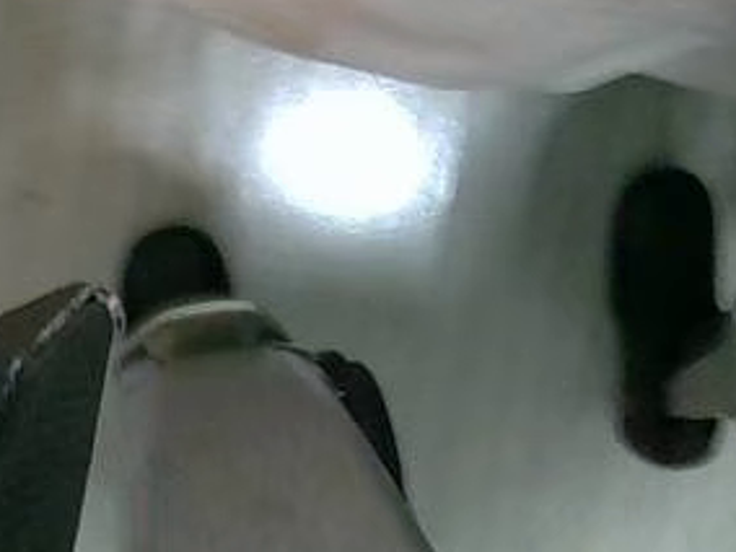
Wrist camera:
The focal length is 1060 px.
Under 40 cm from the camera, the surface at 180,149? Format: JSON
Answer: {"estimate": false}
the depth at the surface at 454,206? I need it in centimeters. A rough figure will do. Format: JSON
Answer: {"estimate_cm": 65}
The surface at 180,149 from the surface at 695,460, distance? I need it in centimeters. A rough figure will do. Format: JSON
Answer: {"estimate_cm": 39}
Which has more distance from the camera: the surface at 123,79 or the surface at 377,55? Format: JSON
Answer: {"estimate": "surface at 123,79"}
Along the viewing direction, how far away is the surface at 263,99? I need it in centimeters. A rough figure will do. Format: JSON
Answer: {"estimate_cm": 61}
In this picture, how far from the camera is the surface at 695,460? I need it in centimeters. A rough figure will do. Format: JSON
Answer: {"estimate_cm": 70}
